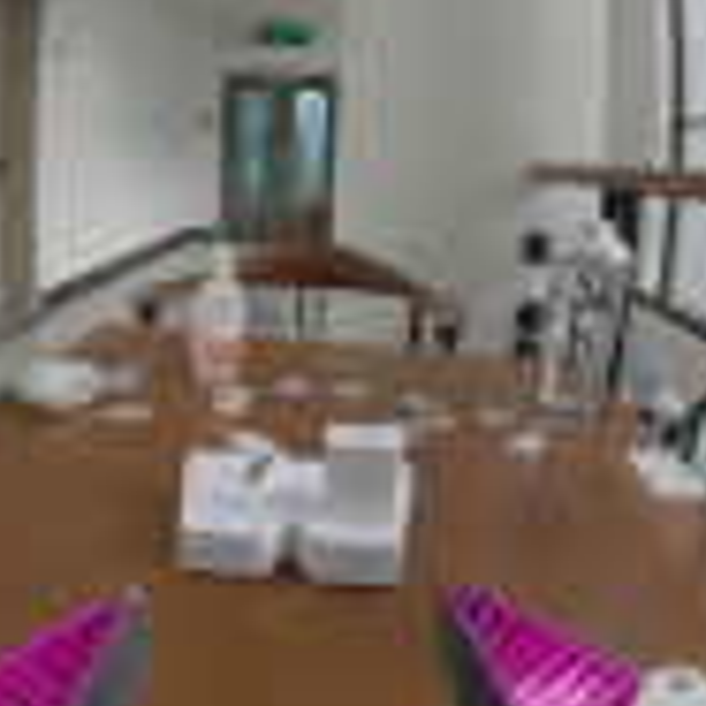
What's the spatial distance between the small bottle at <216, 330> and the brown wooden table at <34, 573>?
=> Measured point to point, the small bottle at <216, 330> and the brown wooden table at <34, 573> are 38.2 centimetres apart.
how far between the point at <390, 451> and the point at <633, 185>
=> The point at <390, 451> and the point at <633, 185> are 91.2 centimetres apart.
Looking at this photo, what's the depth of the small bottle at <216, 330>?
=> As far as I can tell, the small bottle at <216, 330> is 69.5 centimetres from the camera.
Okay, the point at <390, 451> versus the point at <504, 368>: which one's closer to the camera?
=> Comparing how far the point at <390, 451> and the point at <504, 368> are from the camera, the nearer is the point at <390, 451>.
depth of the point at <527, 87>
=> The camera sees the point at <527, 87> at a depth of 163.4 centimetres.
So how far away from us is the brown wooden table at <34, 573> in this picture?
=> The camera sees the brown wooden table at <34, 573> at a depth of 34.9 centimetres.
